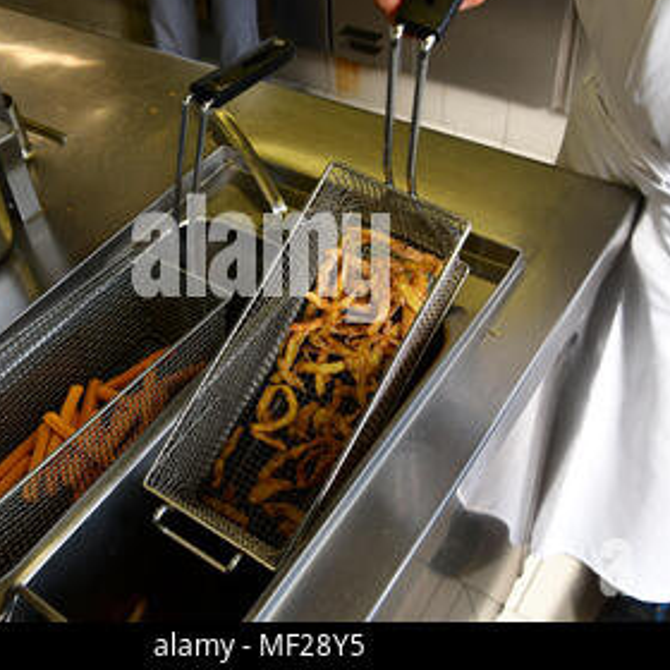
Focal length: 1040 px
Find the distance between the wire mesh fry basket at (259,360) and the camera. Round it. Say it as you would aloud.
seventy-nine centimetres
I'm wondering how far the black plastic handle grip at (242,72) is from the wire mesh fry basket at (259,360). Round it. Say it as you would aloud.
twenty-two centimetres
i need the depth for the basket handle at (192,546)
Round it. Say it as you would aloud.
seventy-one centimetres
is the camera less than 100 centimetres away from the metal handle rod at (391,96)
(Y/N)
Y
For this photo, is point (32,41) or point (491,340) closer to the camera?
point (491,340)
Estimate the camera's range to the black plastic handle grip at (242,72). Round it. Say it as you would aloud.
seventy-eight centimetres
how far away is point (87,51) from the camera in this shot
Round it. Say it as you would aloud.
one hundred fifteen centimetres
